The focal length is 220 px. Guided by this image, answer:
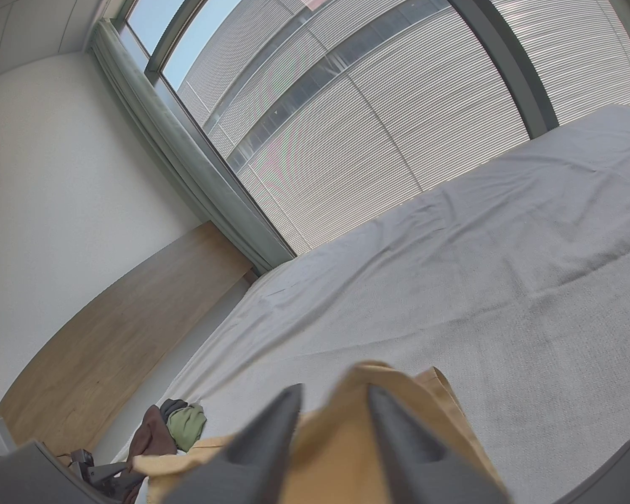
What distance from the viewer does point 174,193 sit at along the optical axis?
1245 millimetres

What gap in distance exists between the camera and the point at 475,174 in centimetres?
57.4

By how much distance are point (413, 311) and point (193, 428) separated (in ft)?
1.613

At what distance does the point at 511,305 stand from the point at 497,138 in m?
0.878

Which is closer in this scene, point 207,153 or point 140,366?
point 140,366

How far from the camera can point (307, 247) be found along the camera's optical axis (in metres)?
1.239

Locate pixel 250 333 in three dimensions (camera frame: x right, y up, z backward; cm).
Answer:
(-20.5, -24.9, -64.0)

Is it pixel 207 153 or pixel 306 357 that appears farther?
pixel 207 153

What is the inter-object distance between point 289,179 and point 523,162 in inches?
39.15

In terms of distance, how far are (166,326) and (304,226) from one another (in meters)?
0.847

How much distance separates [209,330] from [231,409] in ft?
2.533

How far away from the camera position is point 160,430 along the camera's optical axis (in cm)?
33.2

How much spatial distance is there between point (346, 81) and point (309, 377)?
3.500ft

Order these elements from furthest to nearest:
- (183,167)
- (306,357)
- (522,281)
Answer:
1. (183,167)
2. (306,357)
3. (522,281)

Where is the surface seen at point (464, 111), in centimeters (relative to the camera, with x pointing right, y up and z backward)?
(58.1, 57.6, -67.2)

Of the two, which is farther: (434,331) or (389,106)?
(389,106)

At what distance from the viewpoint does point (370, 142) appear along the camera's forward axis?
0.889 m

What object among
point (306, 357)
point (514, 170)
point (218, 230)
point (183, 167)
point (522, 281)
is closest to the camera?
point (522, 281)

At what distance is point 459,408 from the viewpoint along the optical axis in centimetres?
13.9

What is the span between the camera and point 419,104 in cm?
73.8

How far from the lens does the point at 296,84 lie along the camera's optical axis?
89.2cm

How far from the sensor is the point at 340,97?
2.788 feet

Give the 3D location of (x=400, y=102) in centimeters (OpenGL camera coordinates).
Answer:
(33.6, 62.4, -76.6)
